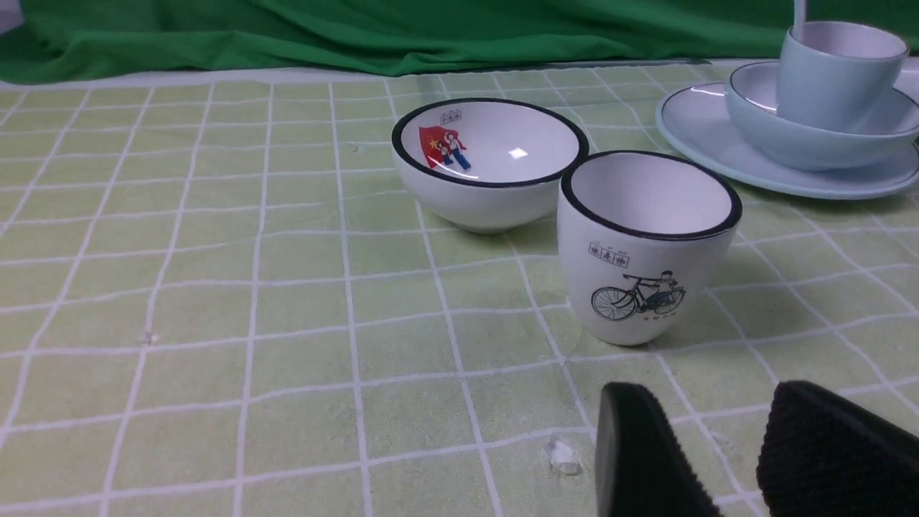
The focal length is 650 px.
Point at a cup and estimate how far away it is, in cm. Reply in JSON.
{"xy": [649, 209], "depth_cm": 32.2}
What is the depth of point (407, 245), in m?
0.38
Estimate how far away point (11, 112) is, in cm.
50.2
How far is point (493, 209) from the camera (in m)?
0.34
